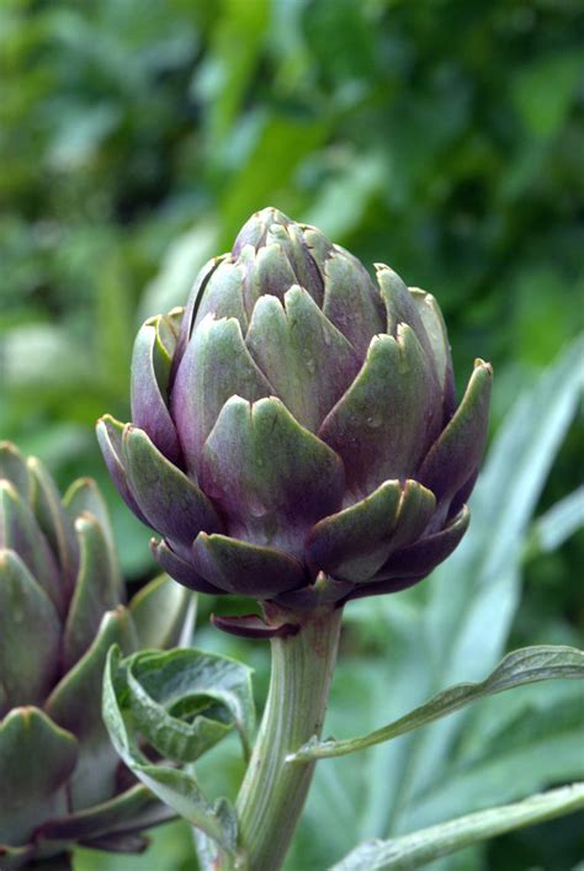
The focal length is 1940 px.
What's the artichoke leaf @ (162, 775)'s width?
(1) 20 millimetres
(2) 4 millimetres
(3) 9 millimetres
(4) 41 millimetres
4
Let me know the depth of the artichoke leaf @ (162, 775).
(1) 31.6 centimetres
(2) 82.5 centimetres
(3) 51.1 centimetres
3
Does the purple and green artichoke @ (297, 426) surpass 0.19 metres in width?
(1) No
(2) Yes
1
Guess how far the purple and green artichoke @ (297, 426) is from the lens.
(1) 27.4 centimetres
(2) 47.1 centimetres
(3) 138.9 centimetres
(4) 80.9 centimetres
2
